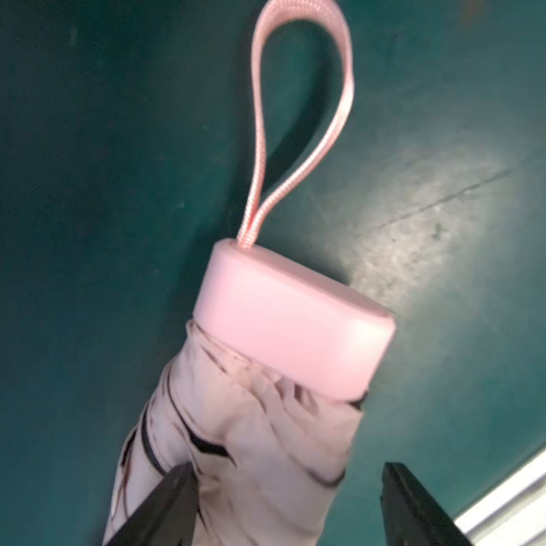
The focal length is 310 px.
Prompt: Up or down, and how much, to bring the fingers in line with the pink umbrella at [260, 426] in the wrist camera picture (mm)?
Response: Up: 18 millimeters.

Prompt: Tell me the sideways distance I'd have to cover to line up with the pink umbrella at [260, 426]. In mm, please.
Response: Left: 8 millimeters.

